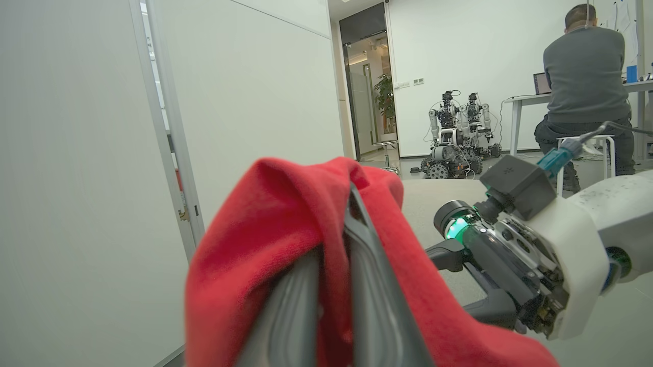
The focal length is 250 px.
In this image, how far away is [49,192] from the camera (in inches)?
19.61

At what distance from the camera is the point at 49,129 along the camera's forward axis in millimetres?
497

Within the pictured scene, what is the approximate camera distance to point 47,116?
49.4 centimetres
